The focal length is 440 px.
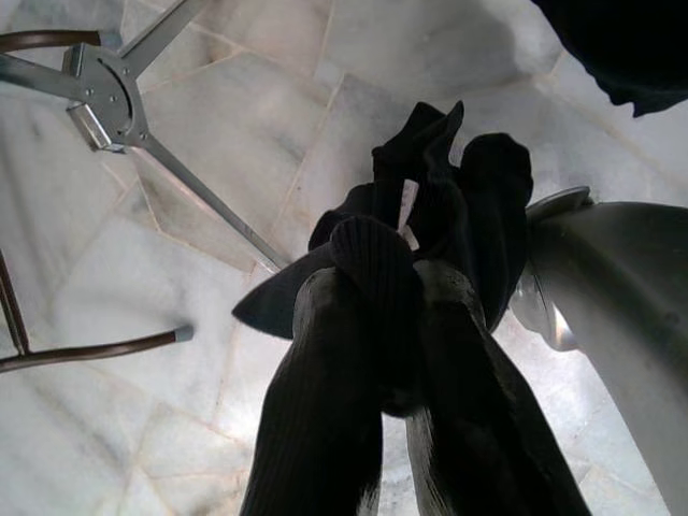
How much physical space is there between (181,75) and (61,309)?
0.492 m

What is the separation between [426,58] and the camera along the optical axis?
59.3 centimetres

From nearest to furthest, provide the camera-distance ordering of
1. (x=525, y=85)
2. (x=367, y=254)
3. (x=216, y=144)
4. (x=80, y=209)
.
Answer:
(x=367, y=254), (x=525, y=85), (x=216, y=144), (x=80, y=209)

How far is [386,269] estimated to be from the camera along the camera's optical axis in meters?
0.078

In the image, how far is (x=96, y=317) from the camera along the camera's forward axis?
0.793 meters

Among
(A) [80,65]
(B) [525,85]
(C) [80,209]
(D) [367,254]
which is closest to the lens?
(D) [367,254]

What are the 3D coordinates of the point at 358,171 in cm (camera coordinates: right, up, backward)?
(1.2, 12.5, -63.5)

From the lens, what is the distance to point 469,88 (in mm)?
590

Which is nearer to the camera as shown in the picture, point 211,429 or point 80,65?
point 80,65

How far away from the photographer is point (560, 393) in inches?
25.21

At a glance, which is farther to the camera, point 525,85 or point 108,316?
point 108,316

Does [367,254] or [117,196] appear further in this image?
[117,196]

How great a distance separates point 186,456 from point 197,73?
2.204 feet

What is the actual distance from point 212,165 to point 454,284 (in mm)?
665

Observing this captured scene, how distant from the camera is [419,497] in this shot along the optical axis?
2.72 inches

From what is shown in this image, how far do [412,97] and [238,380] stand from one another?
0.539m

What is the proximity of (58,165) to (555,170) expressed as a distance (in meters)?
0.820

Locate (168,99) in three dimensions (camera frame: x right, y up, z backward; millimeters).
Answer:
(-285, 247, -676)

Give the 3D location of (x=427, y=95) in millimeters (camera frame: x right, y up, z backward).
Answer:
(106, 225, -601)

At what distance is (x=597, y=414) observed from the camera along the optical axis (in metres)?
0.636

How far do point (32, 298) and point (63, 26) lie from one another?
1.606ft

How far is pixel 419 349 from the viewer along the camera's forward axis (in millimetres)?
67

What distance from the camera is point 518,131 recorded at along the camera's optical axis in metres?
0.588
